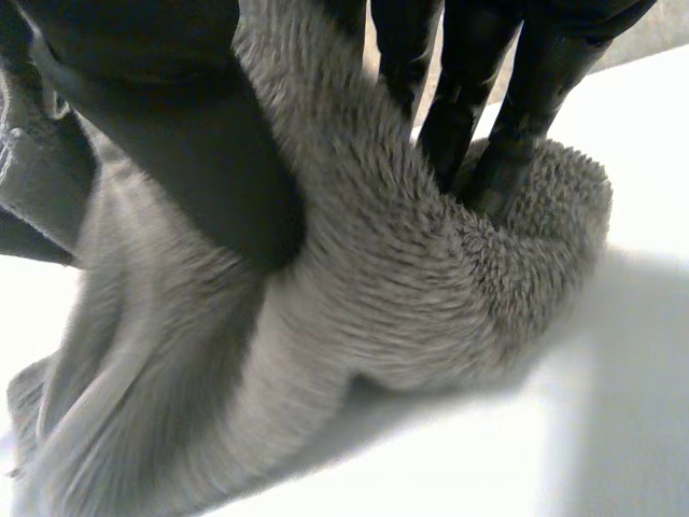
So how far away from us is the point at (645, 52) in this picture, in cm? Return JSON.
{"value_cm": 49}

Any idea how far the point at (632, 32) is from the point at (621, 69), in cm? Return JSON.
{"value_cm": 7}

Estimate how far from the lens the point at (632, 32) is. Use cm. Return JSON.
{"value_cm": 49}

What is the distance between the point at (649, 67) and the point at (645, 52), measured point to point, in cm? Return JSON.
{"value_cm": 9}

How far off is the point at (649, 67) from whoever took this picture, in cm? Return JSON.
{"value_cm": 42}

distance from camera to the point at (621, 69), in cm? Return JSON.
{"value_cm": 46}

